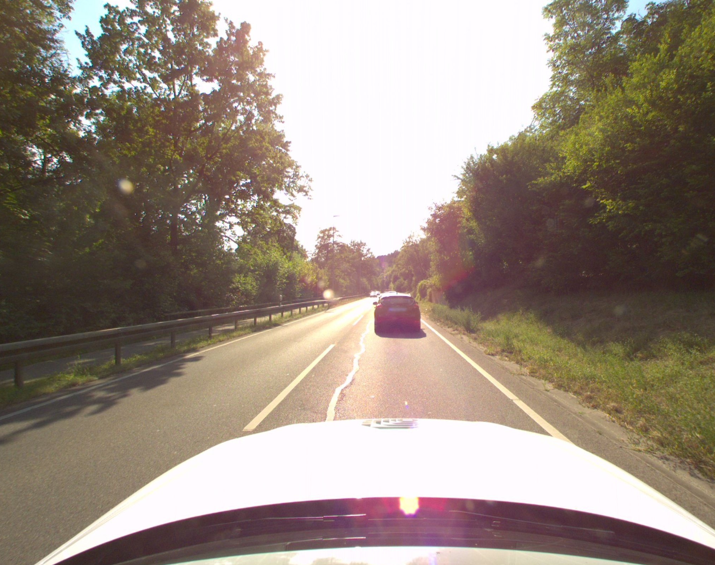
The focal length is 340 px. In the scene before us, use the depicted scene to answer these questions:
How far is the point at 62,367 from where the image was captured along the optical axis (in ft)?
26.7

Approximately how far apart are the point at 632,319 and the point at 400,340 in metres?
5.87

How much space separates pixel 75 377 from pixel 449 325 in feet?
39.1

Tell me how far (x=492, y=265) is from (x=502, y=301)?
17.1 ft

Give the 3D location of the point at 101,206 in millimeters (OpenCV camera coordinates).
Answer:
(-6674, -1963, 9704)

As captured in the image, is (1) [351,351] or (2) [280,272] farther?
(2) [280,272]

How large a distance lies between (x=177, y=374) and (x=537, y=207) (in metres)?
12.3

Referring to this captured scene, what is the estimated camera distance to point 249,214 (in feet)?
66.8

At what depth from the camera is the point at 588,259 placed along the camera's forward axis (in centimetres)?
1069

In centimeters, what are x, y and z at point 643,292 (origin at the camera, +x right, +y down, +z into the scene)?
(697, 23, 781)

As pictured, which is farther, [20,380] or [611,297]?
[611,297]

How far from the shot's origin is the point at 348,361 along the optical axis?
751 cm

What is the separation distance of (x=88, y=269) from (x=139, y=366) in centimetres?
601

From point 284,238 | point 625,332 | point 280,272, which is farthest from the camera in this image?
point 284,238

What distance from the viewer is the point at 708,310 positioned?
18.9 ft

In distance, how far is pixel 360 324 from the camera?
52.5ft

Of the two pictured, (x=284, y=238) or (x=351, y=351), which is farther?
(x=284, y=238)

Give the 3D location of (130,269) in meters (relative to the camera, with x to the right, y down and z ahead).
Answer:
(-9.24, -0.53, 14.98)

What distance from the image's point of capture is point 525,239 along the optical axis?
13.7 metres

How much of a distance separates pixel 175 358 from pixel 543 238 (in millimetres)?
12178

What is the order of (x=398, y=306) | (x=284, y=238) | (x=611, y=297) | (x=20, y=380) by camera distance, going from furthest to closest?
(x=284, y=238)
(x=398, y=306)
(x=611, y=297)
(x=20, y=380)

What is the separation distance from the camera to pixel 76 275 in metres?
11.7

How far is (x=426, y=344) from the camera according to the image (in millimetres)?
9730
